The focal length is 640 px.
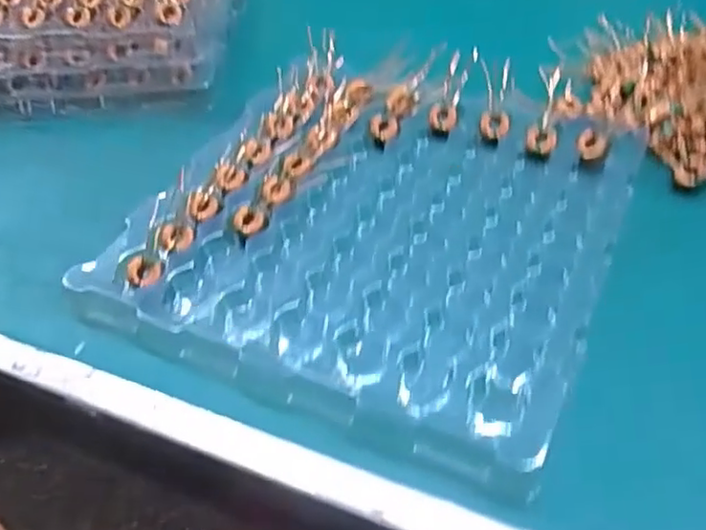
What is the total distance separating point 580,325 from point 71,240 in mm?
317

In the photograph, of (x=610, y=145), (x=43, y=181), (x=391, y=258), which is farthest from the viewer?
(x=43, y=181)

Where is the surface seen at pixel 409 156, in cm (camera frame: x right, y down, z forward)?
(4.2, -8.0, 47.2)

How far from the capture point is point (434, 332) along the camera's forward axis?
35.7 centimetres

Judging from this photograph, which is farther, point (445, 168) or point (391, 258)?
point (445, 168)

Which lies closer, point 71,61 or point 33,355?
point 33,355

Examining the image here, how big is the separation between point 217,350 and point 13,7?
383mm

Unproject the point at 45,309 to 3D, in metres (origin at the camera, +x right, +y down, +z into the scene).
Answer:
(-0.185, 0.027, 0.387)

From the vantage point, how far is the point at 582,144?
0.443m

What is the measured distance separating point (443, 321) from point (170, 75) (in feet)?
1.049

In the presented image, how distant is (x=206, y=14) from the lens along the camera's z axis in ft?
1.817

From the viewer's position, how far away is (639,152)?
44.2 cm

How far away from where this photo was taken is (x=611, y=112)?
18.35 inches

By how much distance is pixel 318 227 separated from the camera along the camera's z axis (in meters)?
0.427

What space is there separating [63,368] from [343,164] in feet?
0.728

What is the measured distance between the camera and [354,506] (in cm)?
29.5

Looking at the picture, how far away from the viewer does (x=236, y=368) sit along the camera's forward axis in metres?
0.347

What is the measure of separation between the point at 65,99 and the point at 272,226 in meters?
0.255

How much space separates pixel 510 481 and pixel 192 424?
0.523ft

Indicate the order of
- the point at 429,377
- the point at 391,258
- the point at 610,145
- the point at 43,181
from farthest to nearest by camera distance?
the point at 43,181
the point at 610,145
the point at 391,258
the point at 429,377

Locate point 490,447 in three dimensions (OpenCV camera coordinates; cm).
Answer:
(6.4, 8.5, 30.1)

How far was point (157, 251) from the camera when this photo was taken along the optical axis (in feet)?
1.308
